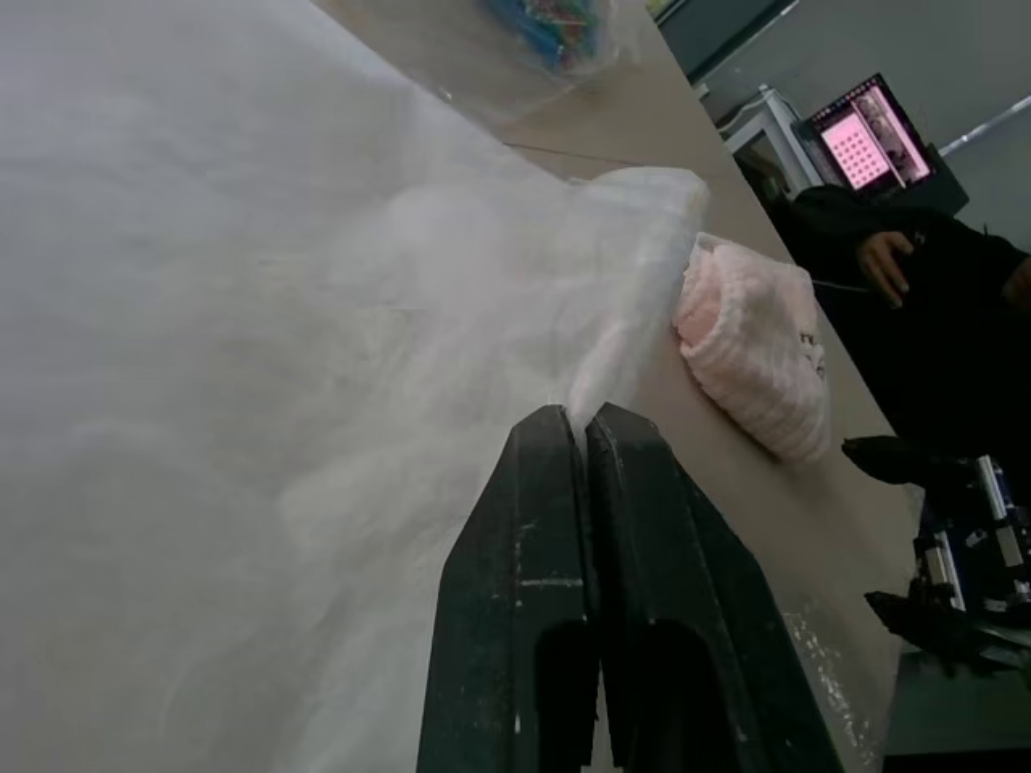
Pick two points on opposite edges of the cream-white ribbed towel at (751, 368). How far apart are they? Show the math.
Physical span ≈ 12.1 cm
Opposite edges: (737, 246), (760, 441)
Apparent span = √((760 − 737)² + (441 − 246)²) = 196 px
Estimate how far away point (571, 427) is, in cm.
8.6
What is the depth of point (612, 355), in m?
0.100
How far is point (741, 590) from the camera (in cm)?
6.1
